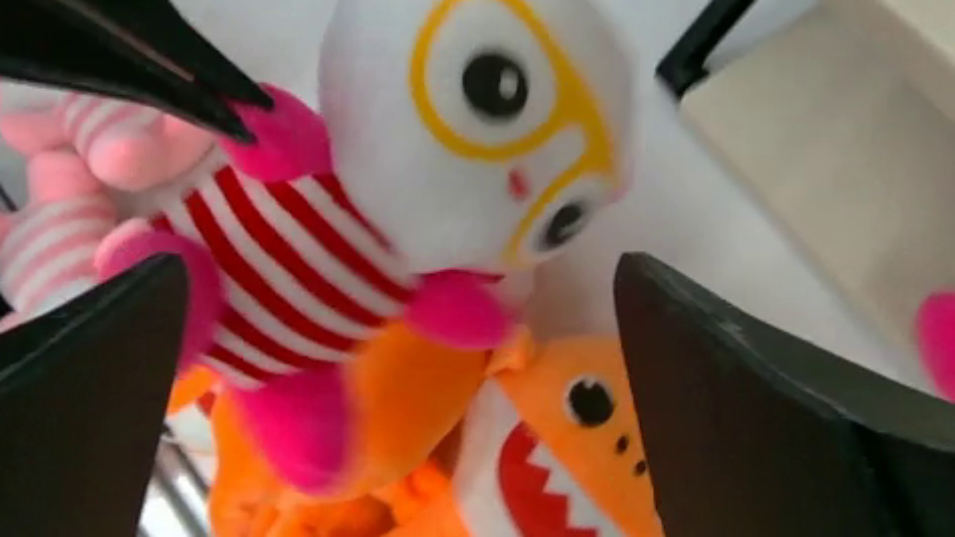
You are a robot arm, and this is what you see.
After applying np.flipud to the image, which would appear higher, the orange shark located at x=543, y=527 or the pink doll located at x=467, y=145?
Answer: the orange shark
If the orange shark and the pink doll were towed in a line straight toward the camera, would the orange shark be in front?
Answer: no
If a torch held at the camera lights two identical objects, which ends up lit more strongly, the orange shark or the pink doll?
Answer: the pink doll
